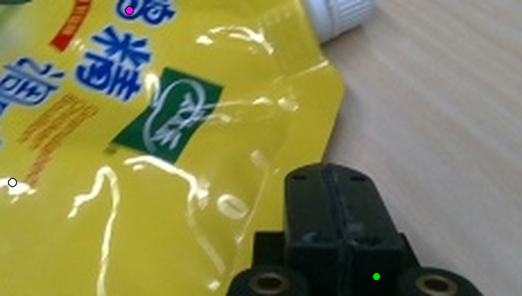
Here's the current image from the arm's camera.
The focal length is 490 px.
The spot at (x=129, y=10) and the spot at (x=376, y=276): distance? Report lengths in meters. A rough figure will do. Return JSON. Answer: {"estimate_m": 0.12}
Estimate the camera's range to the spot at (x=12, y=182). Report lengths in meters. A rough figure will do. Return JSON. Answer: {"estimate_m": 0.13}
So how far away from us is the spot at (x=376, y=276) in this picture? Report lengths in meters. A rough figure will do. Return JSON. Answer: {"estimate_m": 0.07}
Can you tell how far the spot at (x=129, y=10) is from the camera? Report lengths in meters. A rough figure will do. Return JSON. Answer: {"estimate_m": 0.16}
